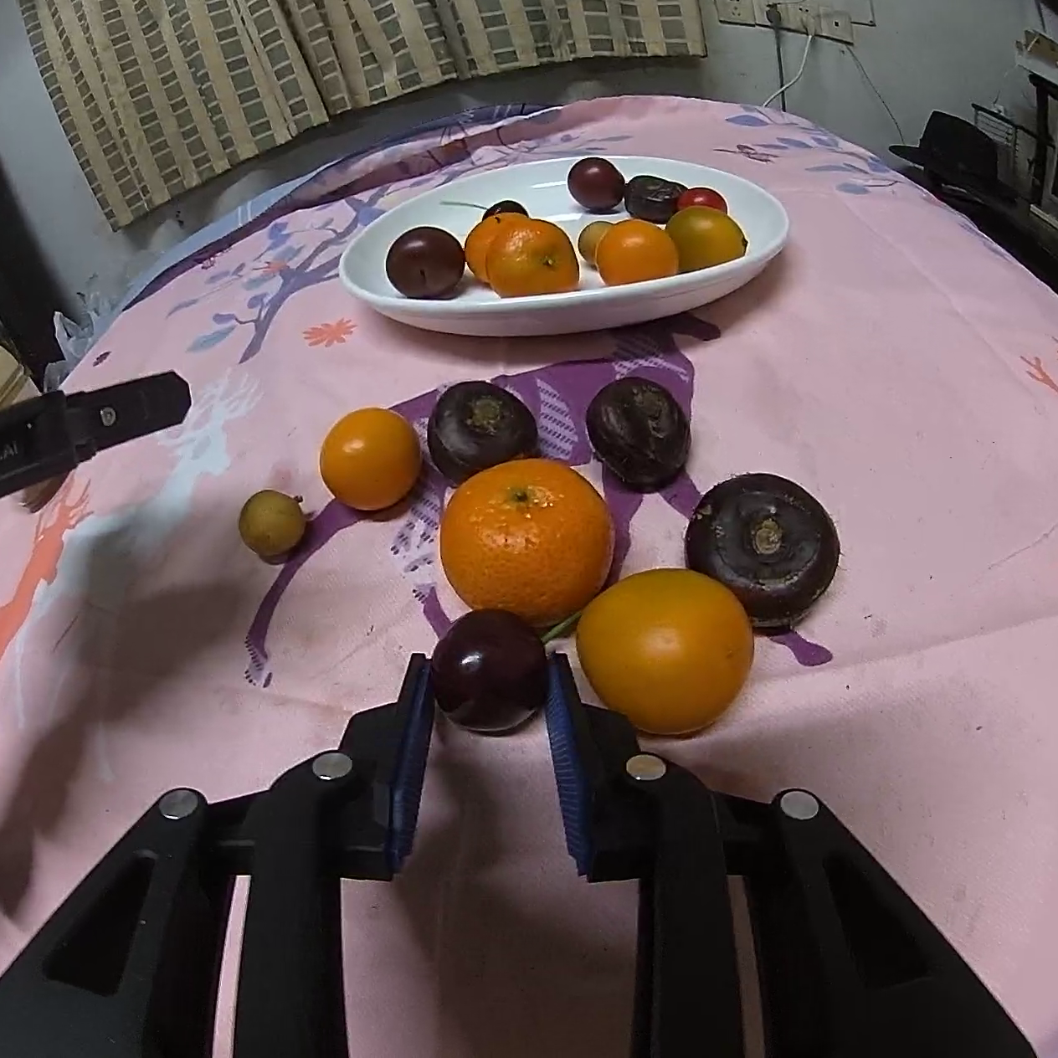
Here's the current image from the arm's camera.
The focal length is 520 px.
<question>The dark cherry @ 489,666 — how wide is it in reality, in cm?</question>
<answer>2.7 cm</answer>
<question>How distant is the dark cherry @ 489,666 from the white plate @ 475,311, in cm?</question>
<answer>Around 13.7 cm.</answer>
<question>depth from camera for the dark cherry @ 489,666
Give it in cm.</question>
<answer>The camera is 11.0 cm from the dark cherry @ 489,666.</answer>
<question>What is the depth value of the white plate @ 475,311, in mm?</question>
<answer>Estimated at 185 mm.</answer>
